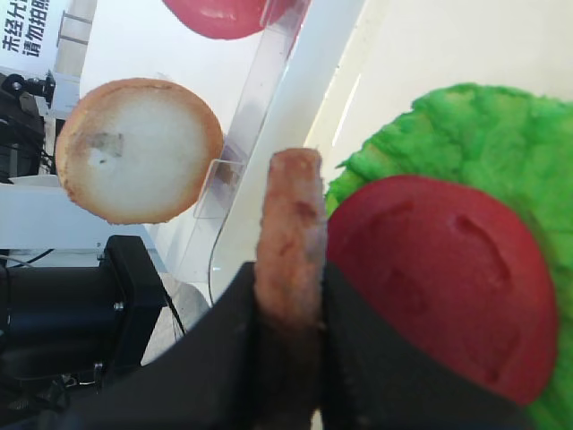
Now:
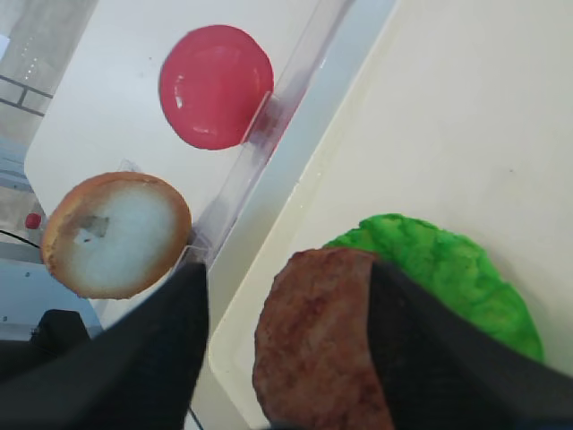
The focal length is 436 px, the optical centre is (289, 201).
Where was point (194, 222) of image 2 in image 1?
[227, 133]
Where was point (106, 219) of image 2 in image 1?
[120, 135]
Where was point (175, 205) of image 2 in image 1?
[199, 114]
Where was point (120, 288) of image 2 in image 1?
[153, 211]
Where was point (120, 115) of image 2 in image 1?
[149, 23]
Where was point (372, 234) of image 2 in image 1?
[430, 118]
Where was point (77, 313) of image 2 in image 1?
[138, 237]
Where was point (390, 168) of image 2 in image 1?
[460, 23]
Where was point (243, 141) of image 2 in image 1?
[266, 23]
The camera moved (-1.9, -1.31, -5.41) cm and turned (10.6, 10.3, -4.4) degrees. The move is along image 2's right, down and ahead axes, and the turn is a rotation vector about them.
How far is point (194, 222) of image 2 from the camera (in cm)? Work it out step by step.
Match in image 1: (227, 133)
Lens distortion: small
Corrected for the turn = (227, 133) rotated by (-10.6, -10.3, 4.4) degrees = (148, 205)
Parallax in x = 148 − 194 = -46 px
Pixels from centre = 148 − 289 = -141 px
Depth = (focal length × move right − pixels from centre × move ahead) ÷ parallax = (436 × (-1.9) − (-141) × (-5.41)) ÷ (-46) = (-828.4 − 762.81) ÷ (-46) = -1591.21 ÷ (-46) = 34.6 cm
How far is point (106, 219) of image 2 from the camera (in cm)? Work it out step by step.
Match in image 1: (120, 135)
Lens distortion: small
Corrected for the turn = (120, 135) rotated by (-10.6, -10.3, 4.4) degrees = (28, 197)
Parallax in x = 28 − 106 = -78 px
Pixels from centre = 28 − 289 = -261 px
Depth = (focal length × move right − pixels from centre × move ahead) ÷ parallax = (436 × (-1.9) − (-261) × (-5.41)) ÷ (-78) = (-828.4 − 1412.01) ÷ (-78) = -2240.41 ÷ (-78) = 28.7 cm
